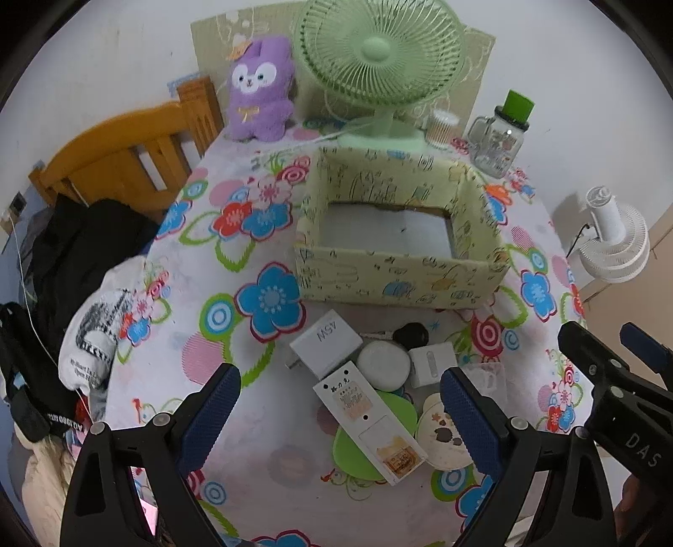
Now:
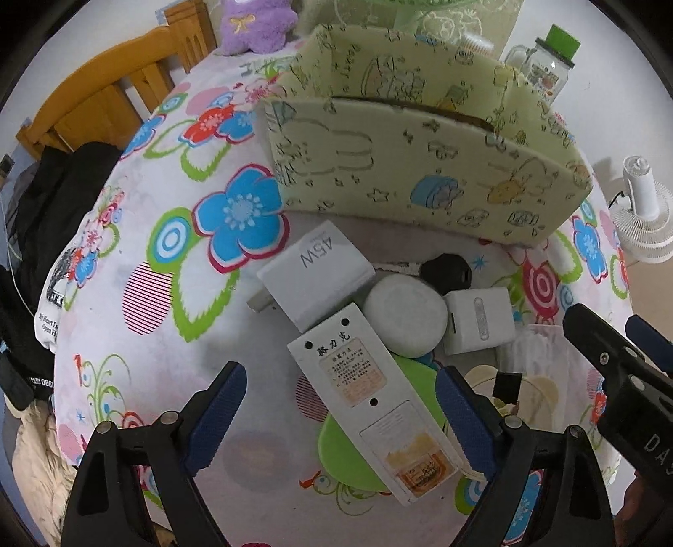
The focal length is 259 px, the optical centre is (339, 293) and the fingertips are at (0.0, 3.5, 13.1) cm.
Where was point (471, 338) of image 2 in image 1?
[425, 376]
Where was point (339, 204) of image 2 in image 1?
[338, 297]
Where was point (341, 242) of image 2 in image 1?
[341, 324]
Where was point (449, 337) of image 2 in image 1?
[412, 376]
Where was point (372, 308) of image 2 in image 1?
[361, 363]
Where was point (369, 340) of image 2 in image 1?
[361, 382]
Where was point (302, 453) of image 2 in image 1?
[322, 458]
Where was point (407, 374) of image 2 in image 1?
[384, 400]
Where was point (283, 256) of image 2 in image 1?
[306, 334]
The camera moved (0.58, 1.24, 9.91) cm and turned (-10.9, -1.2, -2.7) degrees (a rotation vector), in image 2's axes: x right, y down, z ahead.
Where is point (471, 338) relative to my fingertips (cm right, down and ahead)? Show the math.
Same point in image 1: (425, 376)
Lens distortion: too large to triangulate
Depth by eye ≈ 13.8 cm
Right of the camera ≈ 7.9 cm
Down from the camera ≈ 2.6 cm
From the fingertips = (right, down, depth) − fingertips = (7.9, 2.6, 13.8) − (0.0, 3.5, 13.1) = (7.9, -0.9, 0.7) cm
Between the fingers? no
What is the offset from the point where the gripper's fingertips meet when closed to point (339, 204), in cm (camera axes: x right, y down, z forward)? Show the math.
Same point in image 1: (338, 297)
Lens distortion: too large to triangulate
Depth by eye ≈ 16.2 cm
Right of the camera ≈ 0.0 cm
Down from the camera ≈ -5.8 cm
From the fingertips = (right, down, depth) − fingertips = (0.0, -5.8, 16.2) − (0.0, 3.5, 13.1) = (0.0, -9.3, 3.1) cm
Between the fingers? no
